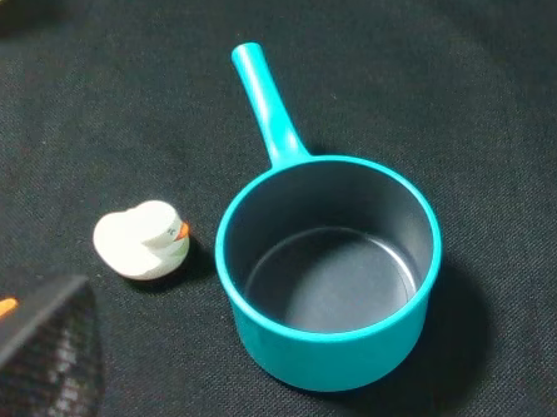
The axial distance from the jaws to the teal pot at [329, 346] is 17.8 cm.
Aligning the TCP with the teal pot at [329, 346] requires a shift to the left.
